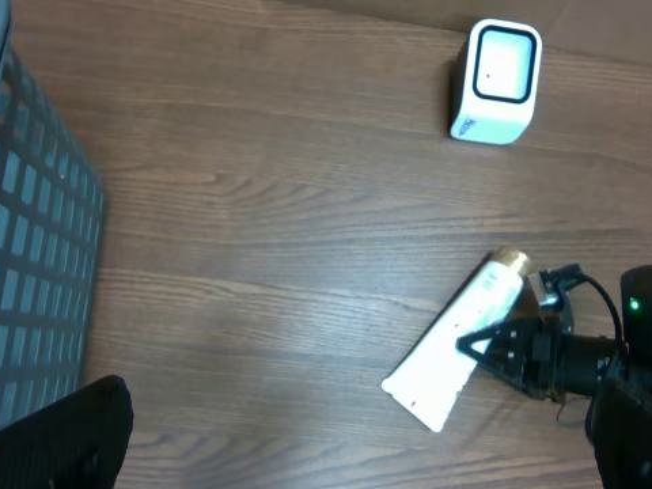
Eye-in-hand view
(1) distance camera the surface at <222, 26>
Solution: 57.3cm.
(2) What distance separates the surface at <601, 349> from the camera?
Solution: 38.3cm.
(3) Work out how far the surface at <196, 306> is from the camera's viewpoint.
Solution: 49.1cm.
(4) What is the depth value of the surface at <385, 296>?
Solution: 50.7cm.
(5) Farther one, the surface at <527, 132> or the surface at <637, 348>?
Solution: The surface at <527, 132>.
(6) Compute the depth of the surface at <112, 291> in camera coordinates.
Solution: 49.0cm.
